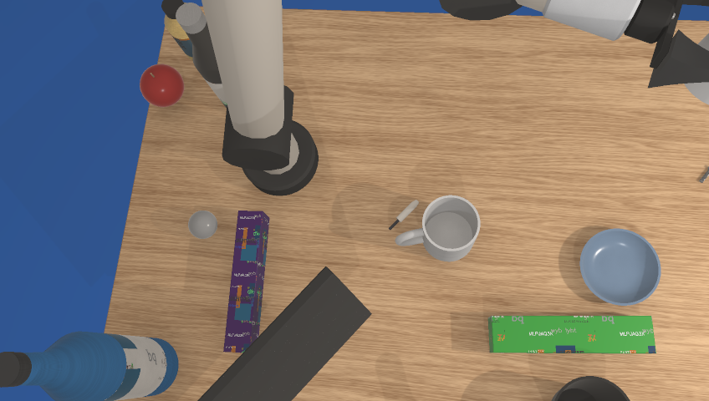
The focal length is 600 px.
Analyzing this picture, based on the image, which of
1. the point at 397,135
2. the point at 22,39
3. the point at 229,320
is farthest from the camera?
the point at 22,39

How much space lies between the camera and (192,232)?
819 mm

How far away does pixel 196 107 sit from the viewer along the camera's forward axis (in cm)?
90.3

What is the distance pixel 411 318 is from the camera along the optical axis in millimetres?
789

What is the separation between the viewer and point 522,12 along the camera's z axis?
1.889 m

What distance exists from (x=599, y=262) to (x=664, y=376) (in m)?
0.157

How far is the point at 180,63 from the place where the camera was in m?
0.926

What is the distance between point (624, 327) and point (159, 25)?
178.8 cm

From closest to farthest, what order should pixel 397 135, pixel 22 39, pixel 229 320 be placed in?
pixel 229 320 < pixel 397 135 < pixel 22 39

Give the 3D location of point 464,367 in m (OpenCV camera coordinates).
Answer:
(0.141, 0.215, 0.767)

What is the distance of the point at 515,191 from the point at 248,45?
1.534 feet

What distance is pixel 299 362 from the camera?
1.773 ft

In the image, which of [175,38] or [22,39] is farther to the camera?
[22,39]

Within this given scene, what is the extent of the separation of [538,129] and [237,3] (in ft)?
1.764

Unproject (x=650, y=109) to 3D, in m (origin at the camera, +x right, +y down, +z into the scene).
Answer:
(0.413, -0.126, 0.830)

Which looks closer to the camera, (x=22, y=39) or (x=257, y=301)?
(x=257, y=301)

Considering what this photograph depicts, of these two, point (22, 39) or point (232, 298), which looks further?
point (22, 39)

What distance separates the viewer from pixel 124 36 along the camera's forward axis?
2017 mm

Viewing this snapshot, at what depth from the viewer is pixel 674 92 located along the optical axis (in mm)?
833

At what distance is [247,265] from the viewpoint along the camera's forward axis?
789 millimetres

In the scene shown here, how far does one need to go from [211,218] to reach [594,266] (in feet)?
1.694

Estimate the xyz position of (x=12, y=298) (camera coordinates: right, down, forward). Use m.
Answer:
(-1.042, 0.299, 1.813)

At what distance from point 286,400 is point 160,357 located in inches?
7.74
